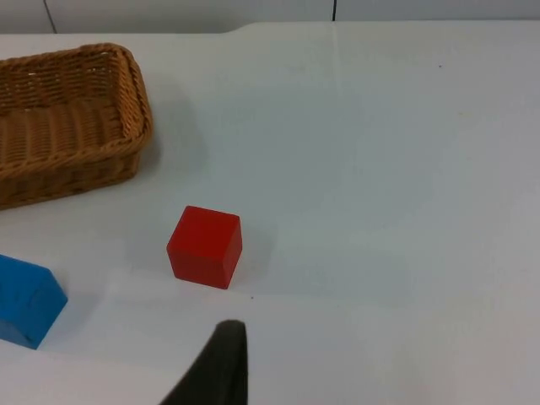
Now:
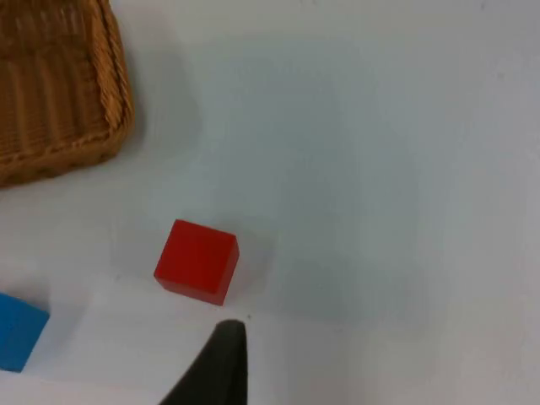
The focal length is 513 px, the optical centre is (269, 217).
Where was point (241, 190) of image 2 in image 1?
[244, 199]
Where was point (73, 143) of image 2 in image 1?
[101, 148]
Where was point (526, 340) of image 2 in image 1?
[513, 311]
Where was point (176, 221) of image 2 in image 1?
[187, 207]
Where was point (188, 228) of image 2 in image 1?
[197, 211]
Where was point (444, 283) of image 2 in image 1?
[431, 267]
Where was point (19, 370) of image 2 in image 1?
[36, 346]
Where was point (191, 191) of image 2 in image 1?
[199, 201]
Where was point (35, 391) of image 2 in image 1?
[47, 366]
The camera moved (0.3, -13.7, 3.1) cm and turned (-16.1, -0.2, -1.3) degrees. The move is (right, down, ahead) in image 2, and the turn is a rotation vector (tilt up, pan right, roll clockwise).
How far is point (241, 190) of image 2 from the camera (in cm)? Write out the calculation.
Same point in image 1: (244, 199)
Lens distortion: small
Corrected for the turn = (244, 199) rotated by (16.1, 0.2, 1.3) degrees = (247, 49)
Disparity in y = 49 - 190 = -141 px
Pixels from centre = 49 - 217 = -168 px
Depth = (focal length · move down - pixels from centre · move ahead) / disparity = (513 · (-13.7) - (-168) · 3.1) / (-141) = (-7028.1 - (-520.8)) / (-141) = -6507.3 / (-141) = 46.2 cm
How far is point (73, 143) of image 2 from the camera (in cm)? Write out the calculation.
Same point in image 1: (101, 148)
Lens distortion: small
Corrected for the turn = (101, 148) rotated by (16.1, 0.2, 1.3) degrees = (92, -13)
Disparity in y = -13 - 143 = -156 px
Pixels from centre = -13 - 217 = -230 px
Depth = (focal length · move down - pixels from centre · move ahead) / disparity = (513 · (-13.7) - (-230) · 3.1) / (-156) = (-7028.1 - (-713)) / (-156) = -6315.1 / (-156) = 40.5 cm
